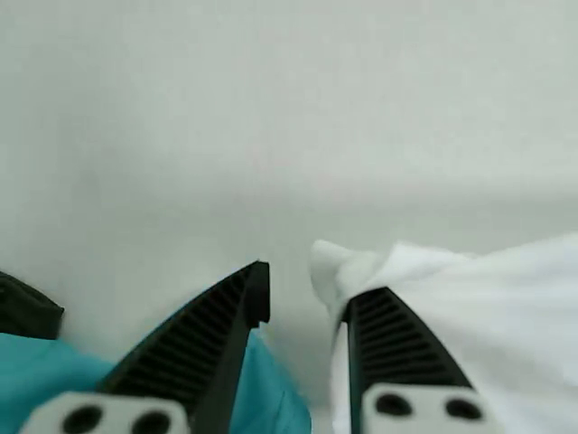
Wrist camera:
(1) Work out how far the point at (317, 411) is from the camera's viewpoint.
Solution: 22.3 centimeters
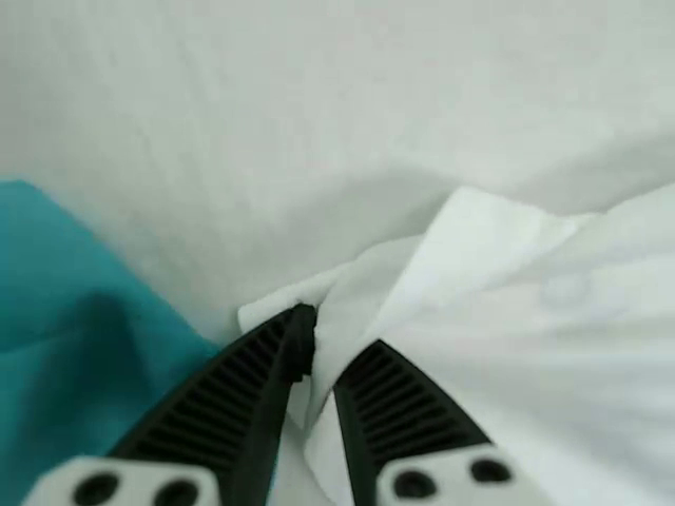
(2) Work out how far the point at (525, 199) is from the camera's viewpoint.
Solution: 13.2 centimeters
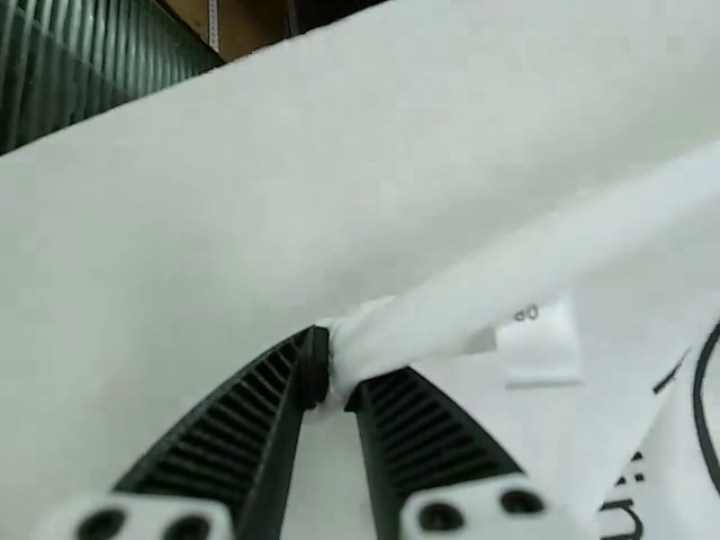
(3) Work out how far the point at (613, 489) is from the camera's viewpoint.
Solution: 15.9 centimeters
